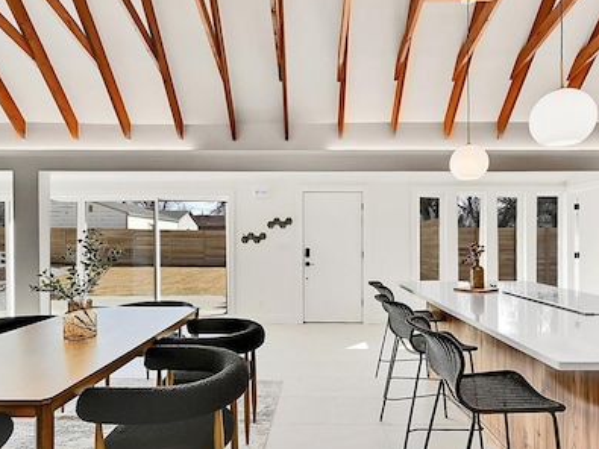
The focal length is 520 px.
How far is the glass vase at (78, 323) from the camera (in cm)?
271.7
